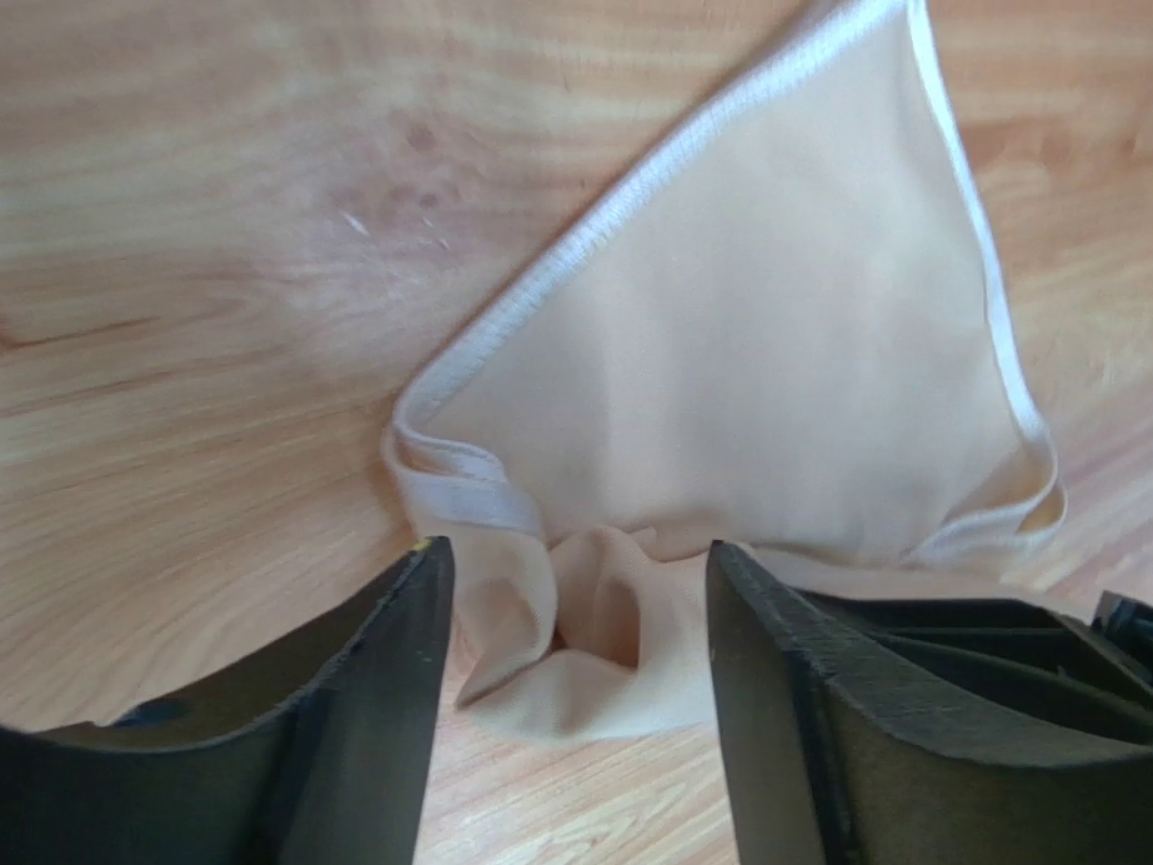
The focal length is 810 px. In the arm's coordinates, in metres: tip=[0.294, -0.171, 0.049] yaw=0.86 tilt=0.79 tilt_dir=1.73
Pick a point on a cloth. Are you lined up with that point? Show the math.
Cloth: pixel (736, 376)
Spot straight below the gripper: (489, 501)
Offset right in the picture: about 0.077 m
Offset up in the picture: about 0.019 m
Picture right, in the arm's axes = (cos(yaw), sin(yaw)) = (cos(0.86), sin(0.86)) = (0.652, 0.758)
Picture up, in the arm's axes = (-sin(yaw), cos(yaw)) = (-0.758, 0.652)
Move = offset right * picture right + offset up * picture up = 0.077 * (0.652, 0.758) + 0.019 * (-0.758, 0.652) = (0.036, 0.071) m
Goal = tip + move = (0.294, -0.171) + (0.036, 0.071) = (0.330, -0.100) m
Length of the move = sqrt(0.036^2 + 0.071^2) = 0.080 m
Lined up (within 0.02 m)? 0.080 >= 0.02, so no
